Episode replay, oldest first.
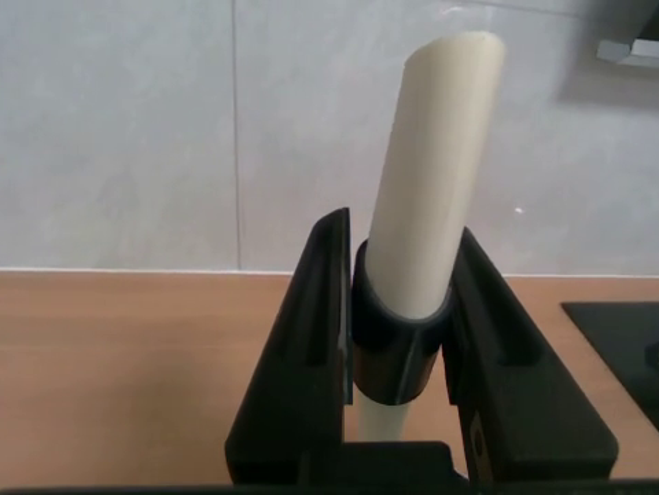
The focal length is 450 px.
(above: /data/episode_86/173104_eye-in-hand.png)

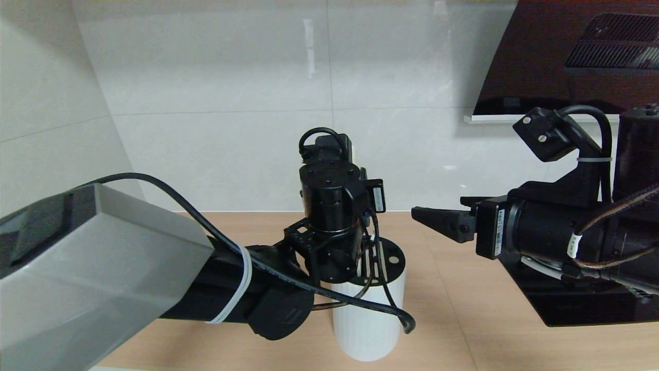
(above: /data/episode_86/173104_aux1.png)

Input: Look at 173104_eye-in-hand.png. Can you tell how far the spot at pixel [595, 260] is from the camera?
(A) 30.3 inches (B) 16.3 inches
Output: (A) 30.3 inches
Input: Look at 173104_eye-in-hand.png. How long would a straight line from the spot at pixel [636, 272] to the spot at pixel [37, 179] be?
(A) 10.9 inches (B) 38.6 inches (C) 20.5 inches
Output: (B) 38.6 inches
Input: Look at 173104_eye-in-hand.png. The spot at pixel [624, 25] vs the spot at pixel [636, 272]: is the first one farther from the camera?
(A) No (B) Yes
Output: (A) No
